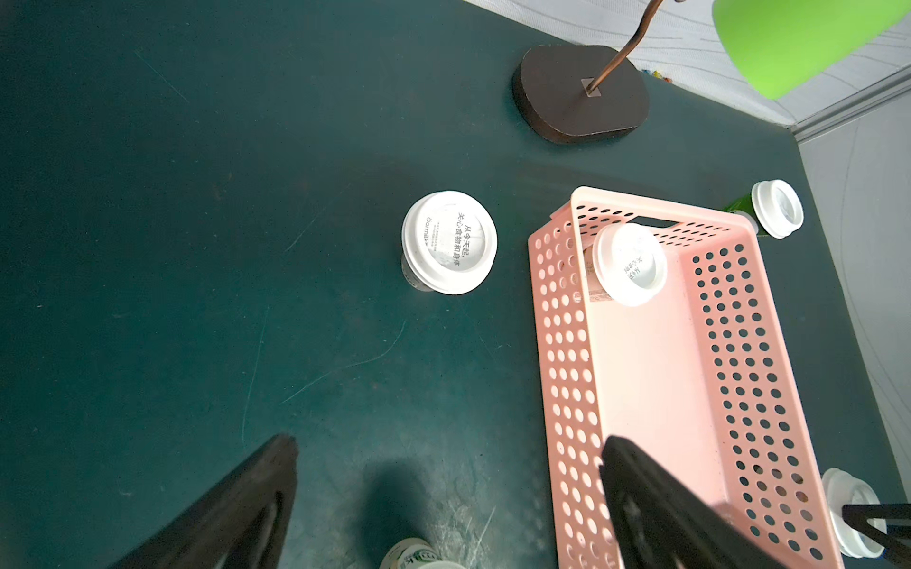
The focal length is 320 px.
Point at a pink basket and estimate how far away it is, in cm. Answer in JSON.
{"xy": [672, 374], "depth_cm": 36.7}
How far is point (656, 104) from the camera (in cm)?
47.9
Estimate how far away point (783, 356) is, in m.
0.319
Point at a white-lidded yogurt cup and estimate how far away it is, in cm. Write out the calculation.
Position in the image: (447, 228)
Opposite edges: (448, 293), (450, 190)
Span in the image = sqrt((450 - 448)^2 + (293 - 190)^2) = 103 px
Physical span ≈ 7.2 cm
Distance = focal length * physical span / span in the image = 320 * 7.2 / 103 = 22.4 cm
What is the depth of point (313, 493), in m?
0.229
